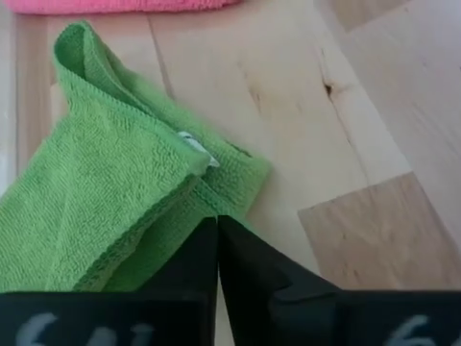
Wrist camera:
### Assess: does a 58 millimetres forward motion of the gripper take the fingertips past the light-green microfiber towel seen at [121, 183]? Return JSON.
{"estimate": true}

### In the wrist camera's frame, what's the left/right, up/down and forward/back translation from the light-green microfiber towel seen at [121, 183] to the small white tag seen at [185, 135]? Give it in mm. Count left and up and forward as positive. Return JSON.
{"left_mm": -27, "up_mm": 20, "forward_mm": -5}

